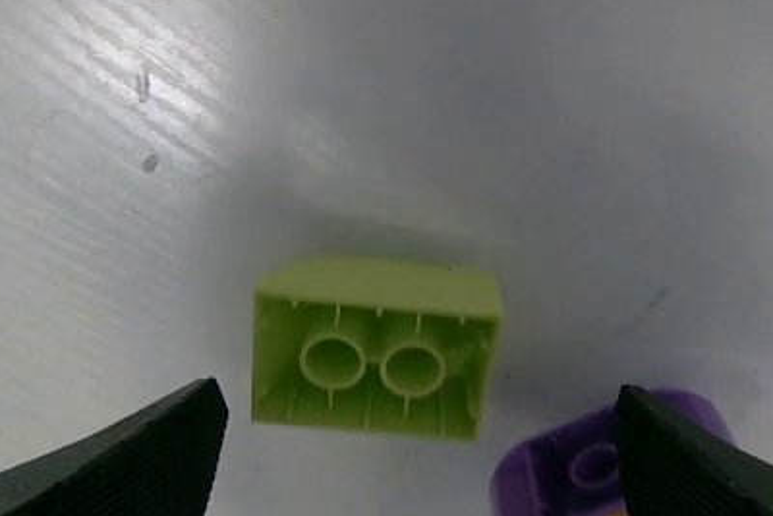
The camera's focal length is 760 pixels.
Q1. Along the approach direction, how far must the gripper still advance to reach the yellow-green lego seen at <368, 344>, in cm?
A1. 0.8 centimetres

